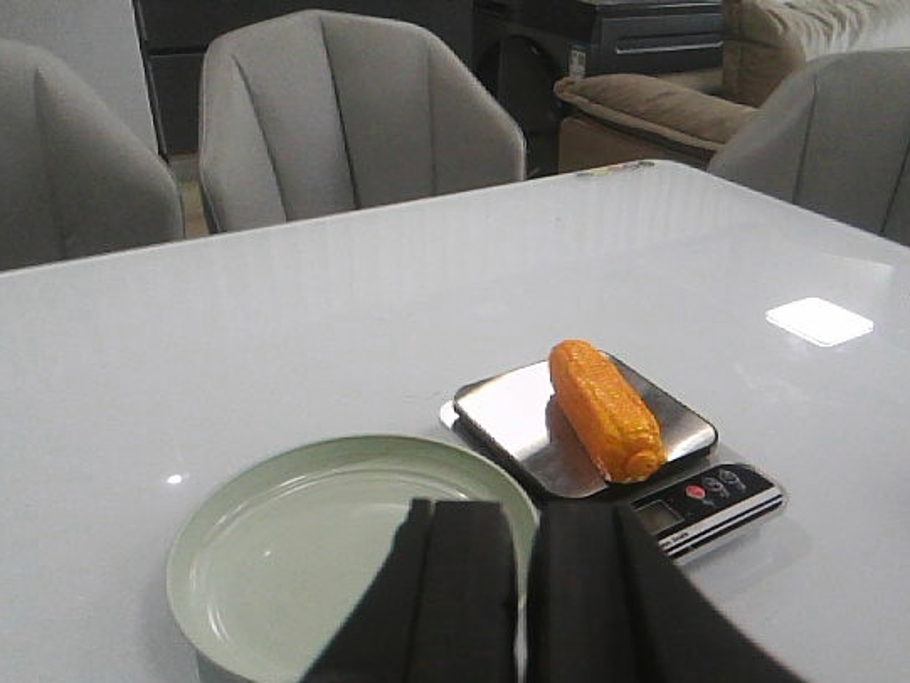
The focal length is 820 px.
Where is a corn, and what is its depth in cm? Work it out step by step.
Position in the image: (618, 429)
Edge pixels: (574, 428), (634, 391)
Size in pixels = sqrt((634 - 574)^2 + (428 - 391)^2) = 70 px
Real size ≈ 4.3 cm
Depth = focal length * real size / size in pixels = 820 * 4.3 / 70 = 50.4 cm
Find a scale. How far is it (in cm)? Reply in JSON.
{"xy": [703, 495], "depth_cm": 50.6}
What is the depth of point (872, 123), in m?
1.139
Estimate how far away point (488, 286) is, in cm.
80.5
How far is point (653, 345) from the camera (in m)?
0.715
